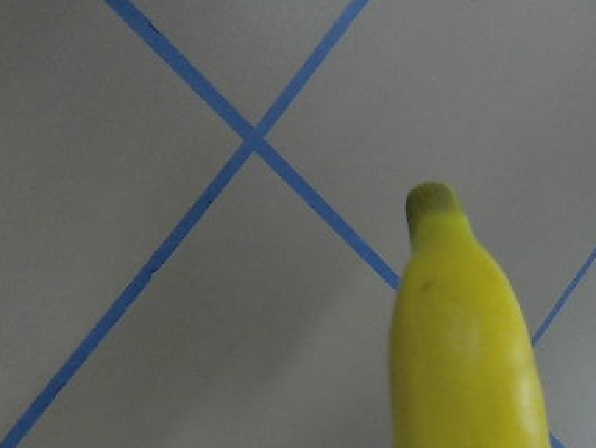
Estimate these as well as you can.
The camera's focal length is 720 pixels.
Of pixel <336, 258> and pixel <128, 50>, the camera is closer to pixel <128, 50>.
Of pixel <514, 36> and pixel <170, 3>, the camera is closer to pixel <170, 3>.
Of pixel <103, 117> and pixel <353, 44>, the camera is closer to pixel <103, 117>.
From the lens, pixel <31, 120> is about 37.0 centimetres away.
